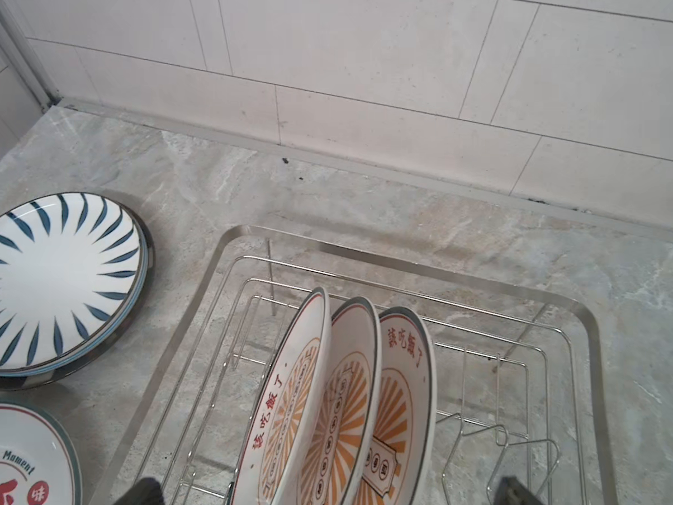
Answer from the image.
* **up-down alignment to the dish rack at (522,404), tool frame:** 0.18 meters down
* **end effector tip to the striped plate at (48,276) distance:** 0.43 meters
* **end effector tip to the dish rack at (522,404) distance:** 0.34 meters
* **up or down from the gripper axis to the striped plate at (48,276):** down
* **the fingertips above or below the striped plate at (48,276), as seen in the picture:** below
